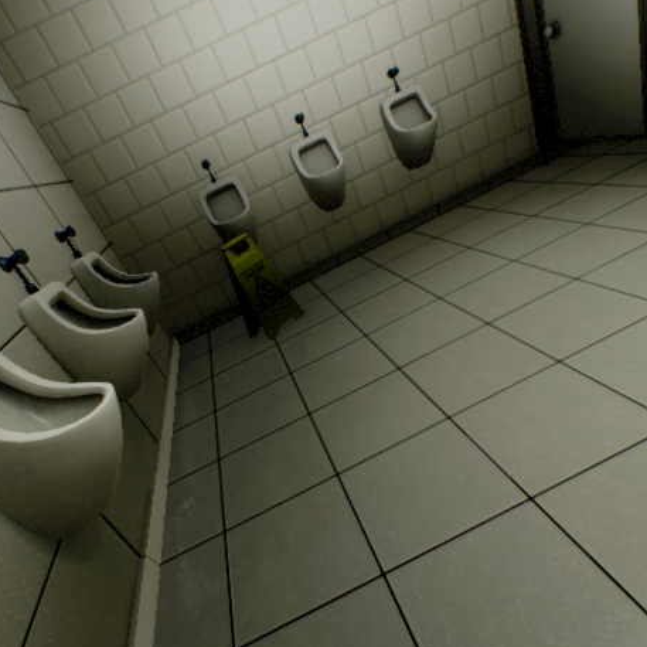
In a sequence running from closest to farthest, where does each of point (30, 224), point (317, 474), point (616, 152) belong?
point (317, 474)
point (30, 224)
point (616, 152)

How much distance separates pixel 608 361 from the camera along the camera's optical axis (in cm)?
175

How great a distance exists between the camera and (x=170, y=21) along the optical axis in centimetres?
331

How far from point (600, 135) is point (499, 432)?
2.97 meters

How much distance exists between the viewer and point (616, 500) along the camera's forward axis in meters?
1.24

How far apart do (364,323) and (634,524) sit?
6.16 feet

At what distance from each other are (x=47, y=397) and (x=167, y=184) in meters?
2.63

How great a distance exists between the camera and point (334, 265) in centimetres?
410

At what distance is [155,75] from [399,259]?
2.20 meters

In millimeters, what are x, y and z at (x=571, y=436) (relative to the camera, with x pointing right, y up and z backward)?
(818, -381, -1494)

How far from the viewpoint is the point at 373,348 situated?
254 cm

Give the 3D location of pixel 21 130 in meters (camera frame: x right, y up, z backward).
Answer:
(-1.85, 1.16, -2.86)

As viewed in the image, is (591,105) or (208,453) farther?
(591,105)

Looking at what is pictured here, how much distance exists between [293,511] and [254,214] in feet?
8.94

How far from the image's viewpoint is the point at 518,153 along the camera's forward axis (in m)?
4.25

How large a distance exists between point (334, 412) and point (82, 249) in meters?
1.89

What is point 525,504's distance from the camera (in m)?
1.33

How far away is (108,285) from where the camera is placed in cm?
249

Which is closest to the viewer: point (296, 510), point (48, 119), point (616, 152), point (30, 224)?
point (296, 510)

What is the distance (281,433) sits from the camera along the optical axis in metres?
2.15

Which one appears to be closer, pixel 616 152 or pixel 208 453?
pixel 208 453

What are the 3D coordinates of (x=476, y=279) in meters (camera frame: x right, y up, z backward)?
(0.91, 0.25, -2.80)

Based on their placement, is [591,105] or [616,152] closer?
[591,105]
